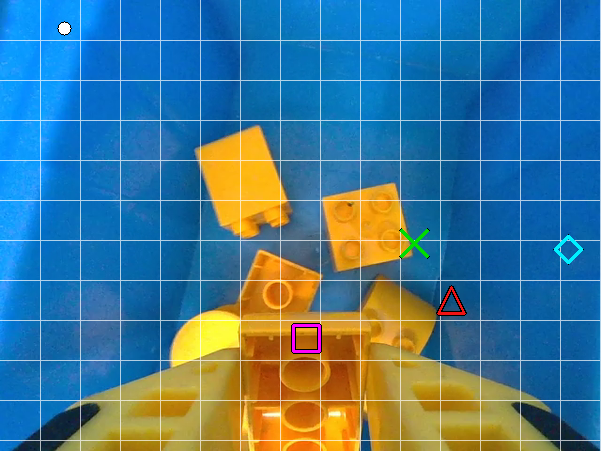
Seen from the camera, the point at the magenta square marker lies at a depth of 3.5 inches.
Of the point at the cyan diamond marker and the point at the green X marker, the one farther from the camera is the point at the green X marker.
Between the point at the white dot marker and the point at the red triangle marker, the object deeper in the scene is the point at the red triangle marker.
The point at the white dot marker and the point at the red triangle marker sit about 6.7 inches from each other.
